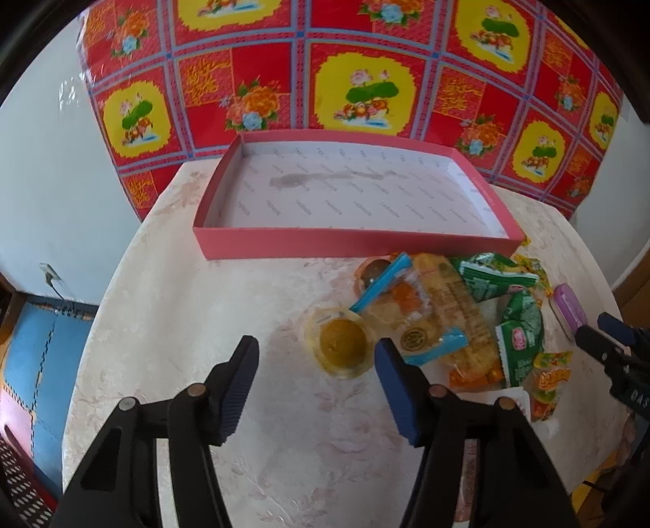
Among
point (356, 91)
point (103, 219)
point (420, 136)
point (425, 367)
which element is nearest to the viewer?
point (425, 367)

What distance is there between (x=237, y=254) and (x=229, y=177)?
0.341 feet

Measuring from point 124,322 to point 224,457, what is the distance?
114mm

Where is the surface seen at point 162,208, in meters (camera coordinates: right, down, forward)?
(-0.153, -0.069, 0.210)

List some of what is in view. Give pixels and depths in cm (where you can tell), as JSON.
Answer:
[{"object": "clear jelly cup", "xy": [341, 343]}, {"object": "shallow pink box", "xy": [358, 240], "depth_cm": 16.5}, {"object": "round table", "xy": [171, 325], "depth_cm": 14.2}, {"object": "purple tin", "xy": [571, 307]}]

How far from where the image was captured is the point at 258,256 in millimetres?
177

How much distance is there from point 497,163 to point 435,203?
0.17 m

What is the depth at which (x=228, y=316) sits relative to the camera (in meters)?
0.15

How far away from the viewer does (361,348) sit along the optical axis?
13.0cm

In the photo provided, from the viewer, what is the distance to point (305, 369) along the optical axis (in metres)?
0.13

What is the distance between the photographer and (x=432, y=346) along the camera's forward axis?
0.391 ft

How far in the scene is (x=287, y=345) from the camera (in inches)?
5.56

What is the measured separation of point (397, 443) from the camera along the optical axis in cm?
10.7

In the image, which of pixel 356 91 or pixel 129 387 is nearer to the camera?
pixel 129 387

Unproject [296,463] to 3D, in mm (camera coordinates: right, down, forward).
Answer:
(-9, 95, 101)

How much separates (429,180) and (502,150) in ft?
0.49

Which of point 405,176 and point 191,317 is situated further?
point 405,176

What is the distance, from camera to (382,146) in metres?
0.27
